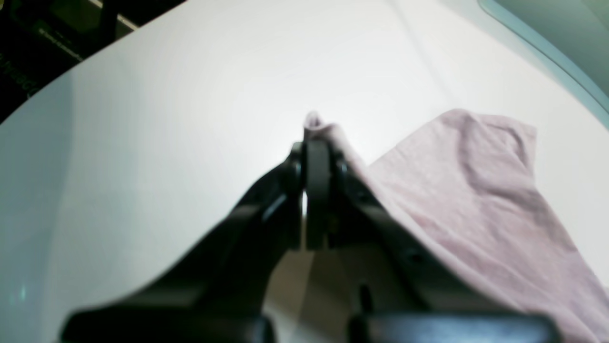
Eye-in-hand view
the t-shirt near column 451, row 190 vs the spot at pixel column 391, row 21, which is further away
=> spot at pixel column 391, row 21
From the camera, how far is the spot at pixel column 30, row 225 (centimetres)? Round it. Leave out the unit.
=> 18
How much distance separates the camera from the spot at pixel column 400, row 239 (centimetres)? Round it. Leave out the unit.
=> 7
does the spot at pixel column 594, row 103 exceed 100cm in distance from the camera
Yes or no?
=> no
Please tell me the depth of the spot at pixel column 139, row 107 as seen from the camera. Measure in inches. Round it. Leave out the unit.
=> 9
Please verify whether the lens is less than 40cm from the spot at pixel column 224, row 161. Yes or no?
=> yes
